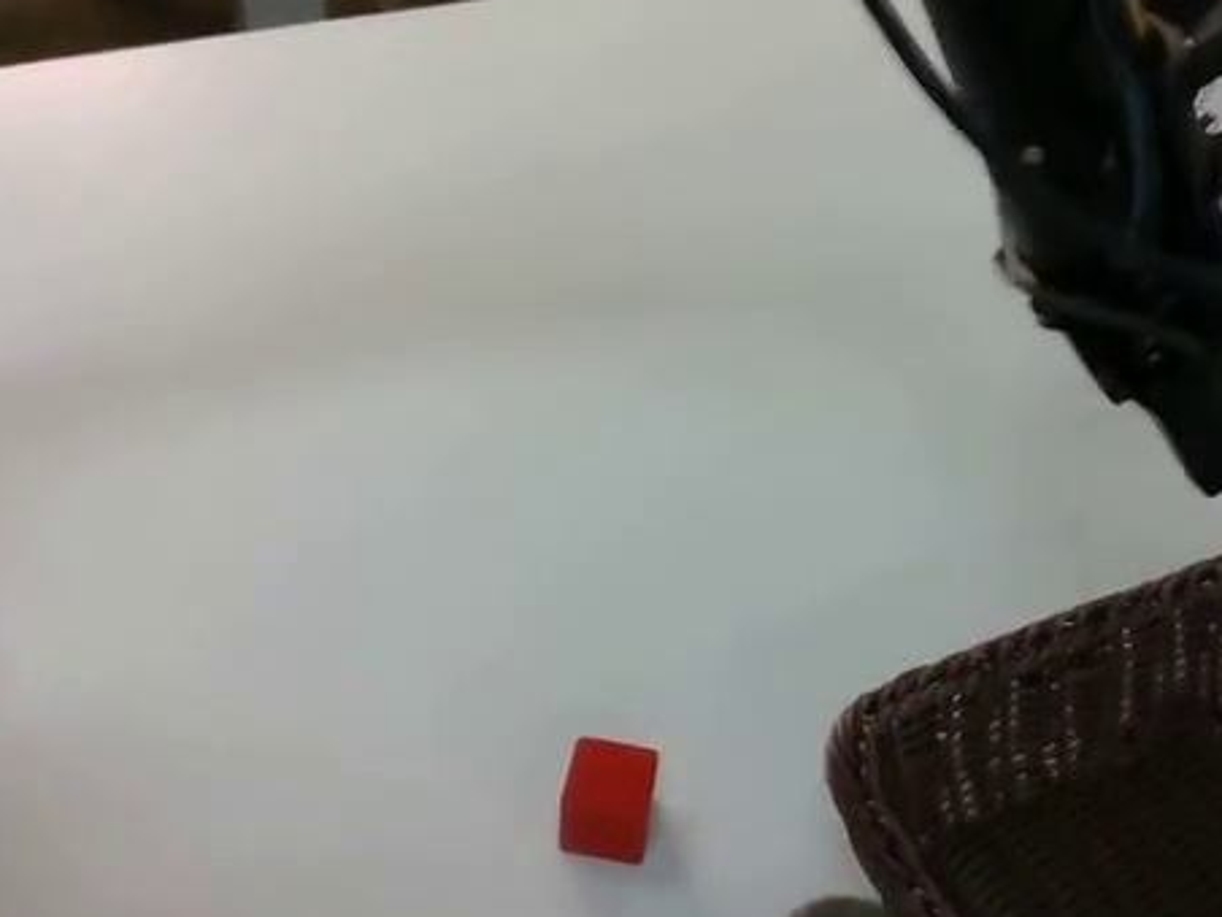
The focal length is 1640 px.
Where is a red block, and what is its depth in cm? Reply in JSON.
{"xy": [609, 783], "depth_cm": 56.6}
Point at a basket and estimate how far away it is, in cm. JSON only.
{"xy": [1107, 810], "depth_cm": 61.2}
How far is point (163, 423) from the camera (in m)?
0.680
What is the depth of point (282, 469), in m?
0.674
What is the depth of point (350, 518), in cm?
66.3
